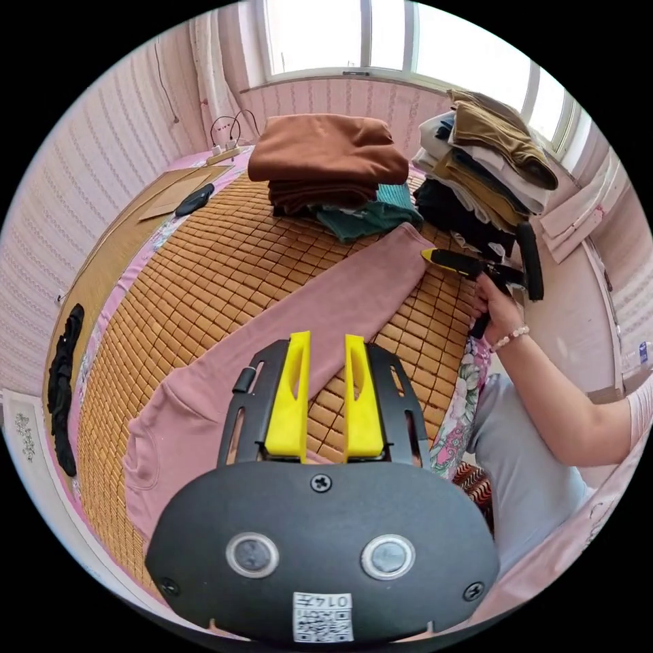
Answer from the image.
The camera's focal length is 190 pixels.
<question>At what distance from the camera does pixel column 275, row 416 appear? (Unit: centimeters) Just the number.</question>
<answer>7.1</answer>
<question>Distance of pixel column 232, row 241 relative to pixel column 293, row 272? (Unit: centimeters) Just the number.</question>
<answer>21.2</answer>
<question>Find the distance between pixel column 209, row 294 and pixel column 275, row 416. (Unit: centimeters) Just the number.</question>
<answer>40.0</answer>
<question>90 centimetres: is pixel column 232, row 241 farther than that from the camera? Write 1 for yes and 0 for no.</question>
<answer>0</answer>
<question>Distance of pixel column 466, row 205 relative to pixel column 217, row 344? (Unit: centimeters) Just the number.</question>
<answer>57.9</answer>
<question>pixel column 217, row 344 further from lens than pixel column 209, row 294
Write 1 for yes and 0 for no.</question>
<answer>0</answer>
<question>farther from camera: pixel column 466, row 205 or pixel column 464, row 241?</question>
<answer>pixel column 464, row 241</answer>
